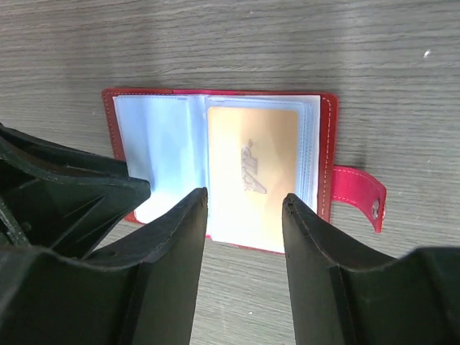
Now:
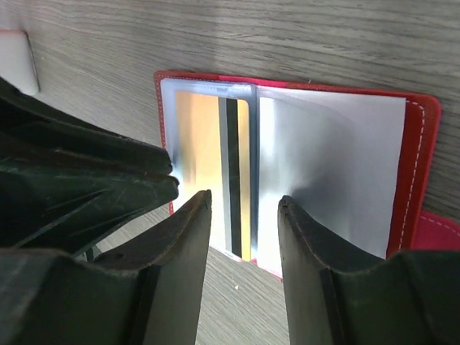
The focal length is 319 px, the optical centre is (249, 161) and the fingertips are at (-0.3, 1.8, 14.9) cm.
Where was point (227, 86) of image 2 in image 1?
[175, 99]
